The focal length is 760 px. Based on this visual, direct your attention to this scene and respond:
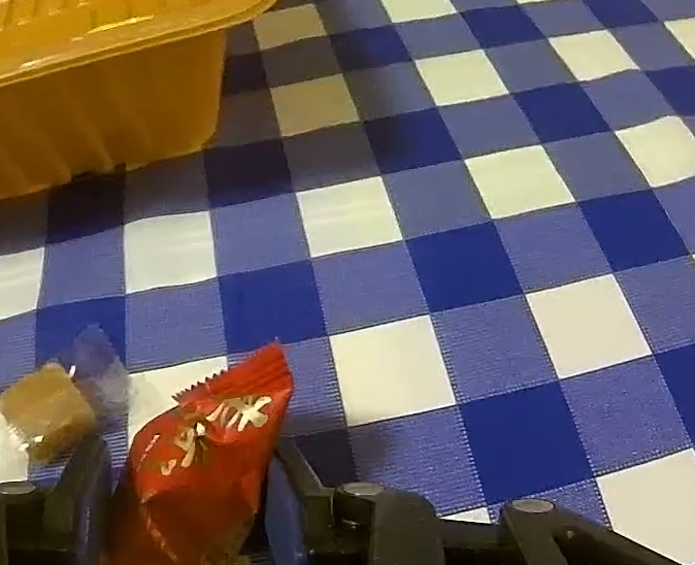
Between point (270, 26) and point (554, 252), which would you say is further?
point (270, 26)

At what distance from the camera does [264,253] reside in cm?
22.6

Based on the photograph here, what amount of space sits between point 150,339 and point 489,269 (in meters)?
0.097

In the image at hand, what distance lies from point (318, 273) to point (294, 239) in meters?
0.015

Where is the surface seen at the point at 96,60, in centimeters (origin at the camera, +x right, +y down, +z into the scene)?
(-6.5, -6.0, 19.1)

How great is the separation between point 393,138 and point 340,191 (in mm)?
30

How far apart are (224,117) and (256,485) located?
16.9 centimetres

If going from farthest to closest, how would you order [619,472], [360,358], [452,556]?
[360,358]
[619,472]
[452,556]

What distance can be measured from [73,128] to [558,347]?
15.6cm

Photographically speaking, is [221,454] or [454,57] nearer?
[221,454]

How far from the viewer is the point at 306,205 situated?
0.780ft

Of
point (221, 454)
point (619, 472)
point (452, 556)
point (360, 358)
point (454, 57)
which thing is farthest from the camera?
point (454, 57)

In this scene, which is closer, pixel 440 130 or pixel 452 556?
pixel 452 556

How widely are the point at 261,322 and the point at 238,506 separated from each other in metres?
0.086

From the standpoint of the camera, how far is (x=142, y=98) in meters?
0.222

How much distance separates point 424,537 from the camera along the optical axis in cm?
8.5

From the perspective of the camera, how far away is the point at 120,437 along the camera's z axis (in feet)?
0.617

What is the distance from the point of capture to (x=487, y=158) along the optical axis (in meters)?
0.245

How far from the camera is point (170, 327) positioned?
21.2 cm

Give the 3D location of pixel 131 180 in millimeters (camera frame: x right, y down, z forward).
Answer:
(-72, -34, 251)

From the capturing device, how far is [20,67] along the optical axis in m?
0.188

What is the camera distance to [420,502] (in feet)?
0.308

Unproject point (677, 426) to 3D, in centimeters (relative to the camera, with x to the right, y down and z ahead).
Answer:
(8.5, 3.5, 18.0)
